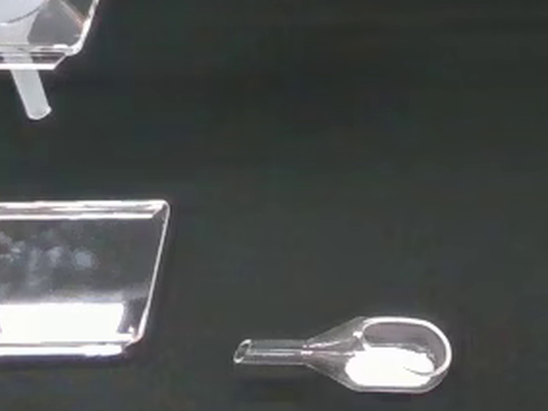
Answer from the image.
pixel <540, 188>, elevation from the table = 0.0 inches
